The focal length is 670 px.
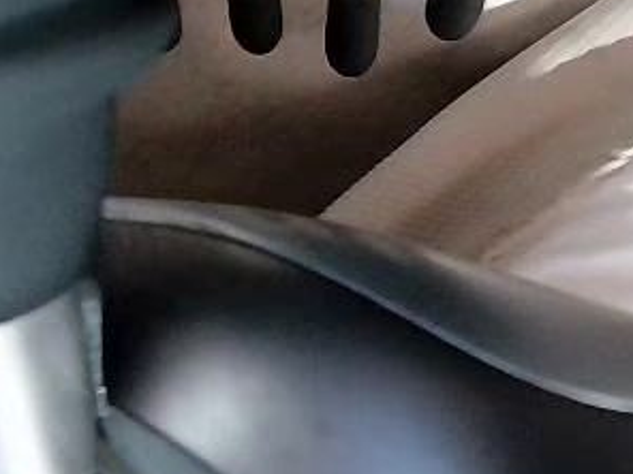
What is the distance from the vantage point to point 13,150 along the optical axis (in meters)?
0.073

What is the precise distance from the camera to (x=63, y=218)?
10.1 centimetres

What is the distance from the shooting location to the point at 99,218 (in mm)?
123

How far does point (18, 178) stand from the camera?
3.06 inches
